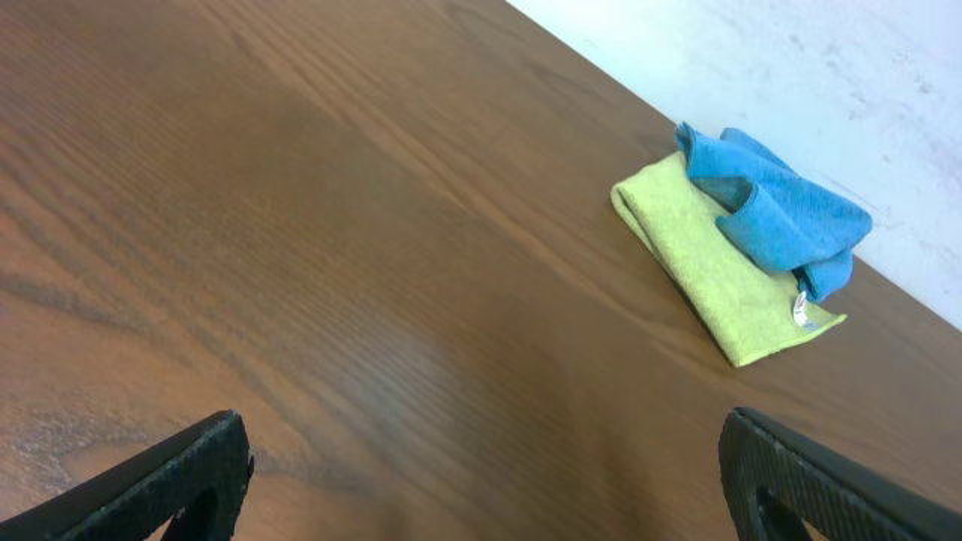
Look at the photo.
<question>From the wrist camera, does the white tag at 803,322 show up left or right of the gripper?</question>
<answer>right</answer>
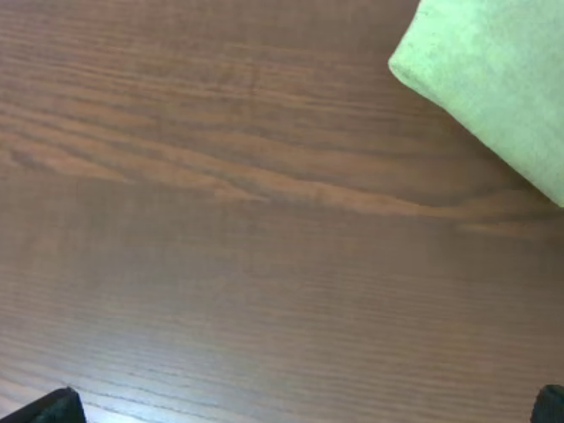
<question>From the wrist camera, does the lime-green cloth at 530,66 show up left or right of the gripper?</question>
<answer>right</answer>
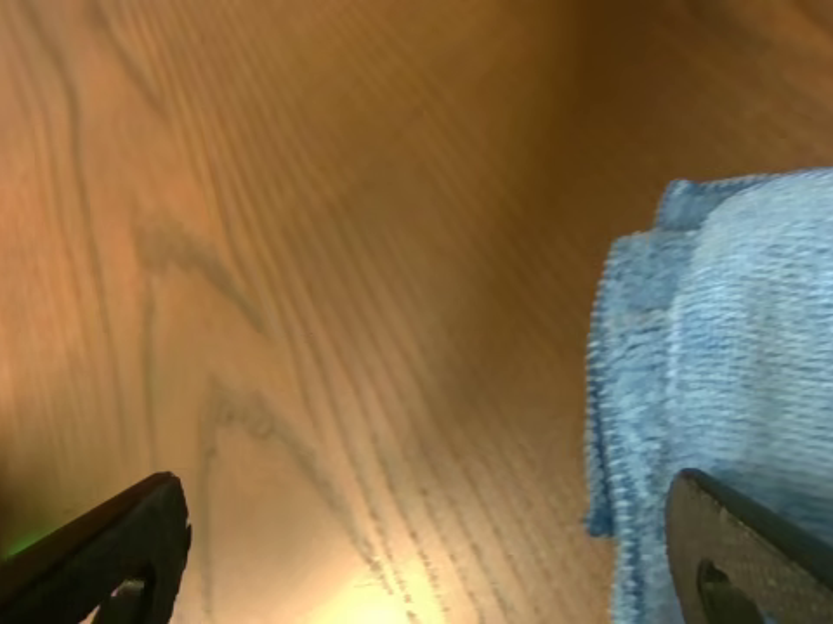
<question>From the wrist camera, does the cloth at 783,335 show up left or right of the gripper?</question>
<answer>right</answer>
